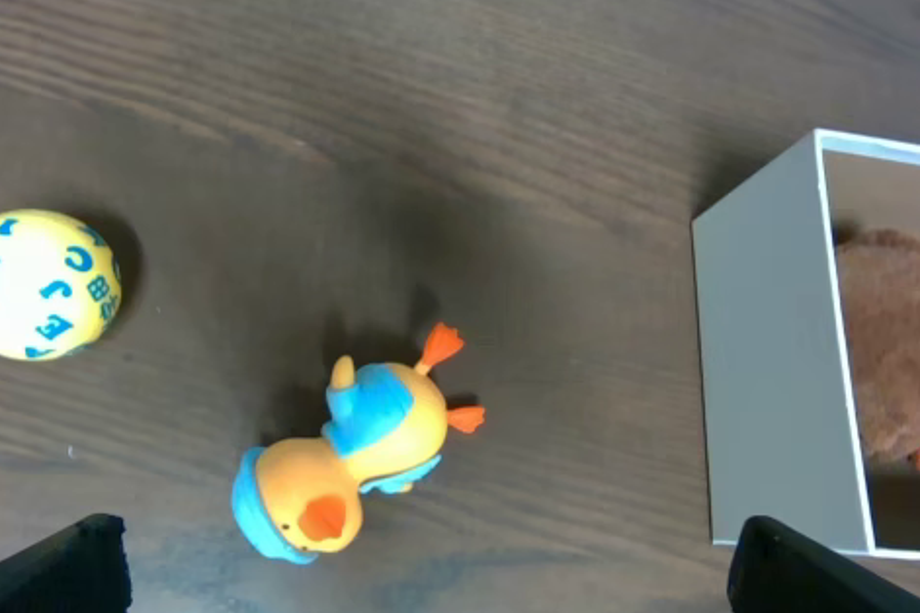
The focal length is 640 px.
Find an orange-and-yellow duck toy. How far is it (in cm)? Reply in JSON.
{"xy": [305, 479], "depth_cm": 25.7}
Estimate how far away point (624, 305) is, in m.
0.36
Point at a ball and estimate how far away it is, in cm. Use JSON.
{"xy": [32, 274], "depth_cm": 24.9}
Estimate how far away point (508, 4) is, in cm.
40.4
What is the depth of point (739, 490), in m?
0.31
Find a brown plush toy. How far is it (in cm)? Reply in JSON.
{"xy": [913, 297], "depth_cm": 29.4}
